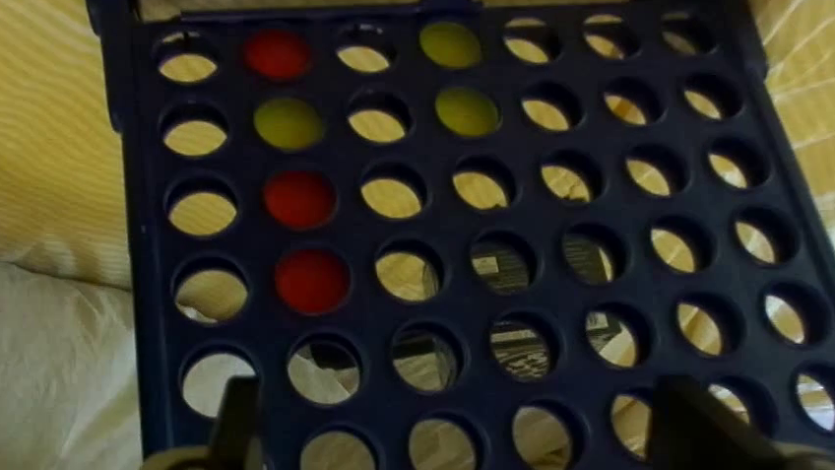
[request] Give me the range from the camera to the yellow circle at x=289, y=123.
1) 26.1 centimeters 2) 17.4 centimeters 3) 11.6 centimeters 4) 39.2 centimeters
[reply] 1) 26.1 centimeters
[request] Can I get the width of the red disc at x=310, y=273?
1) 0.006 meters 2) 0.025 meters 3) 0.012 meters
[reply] 2) 0.025 meters
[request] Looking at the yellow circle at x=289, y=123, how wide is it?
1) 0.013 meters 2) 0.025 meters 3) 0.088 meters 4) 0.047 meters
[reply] 2) 0.025 meters
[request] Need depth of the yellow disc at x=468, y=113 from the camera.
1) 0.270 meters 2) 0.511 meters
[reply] 1) 0.270 meters
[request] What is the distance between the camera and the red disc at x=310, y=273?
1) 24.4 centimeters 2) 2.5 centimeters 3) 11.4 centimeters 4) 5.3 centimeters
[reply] 1) 24.4 centimeters
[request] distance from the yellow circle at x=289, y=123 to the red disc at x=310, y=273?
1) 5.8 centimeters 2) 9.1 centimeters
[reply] 1) 5.8 centimeters
